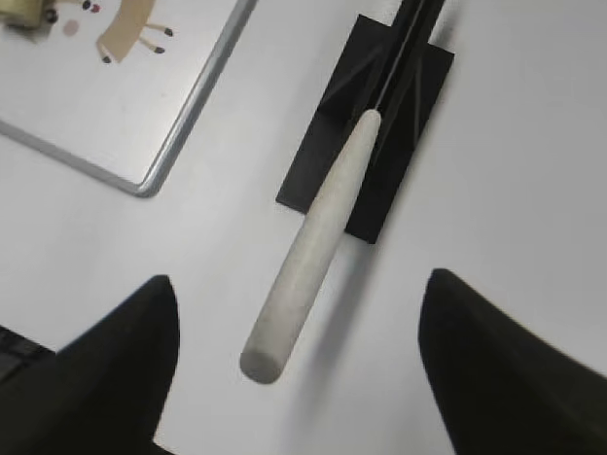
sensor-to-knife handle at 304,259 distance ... 198 mm.
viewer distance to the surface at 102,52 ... 350 mm.
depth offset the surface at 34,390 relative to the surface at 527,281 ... -273 mm.
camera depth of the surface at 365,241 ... 348 mm.
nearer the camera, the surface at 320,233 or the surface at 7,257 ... The surface at 320,233.
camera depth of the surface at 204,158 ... 352 mm.
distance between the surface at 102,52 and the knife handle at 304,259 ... 255 mm.
